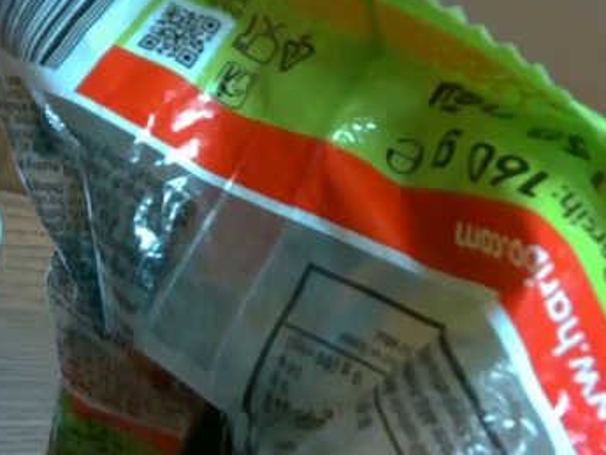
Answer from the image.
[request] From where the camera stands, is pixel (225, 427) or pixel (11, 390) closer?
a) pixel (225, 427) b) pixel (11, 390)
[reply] a
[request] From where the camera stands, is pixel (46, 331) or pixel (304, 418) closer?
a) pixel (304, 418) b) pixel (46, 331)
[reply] a
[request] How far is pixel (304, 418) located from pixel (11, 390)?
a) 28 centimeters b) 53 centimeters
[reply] a
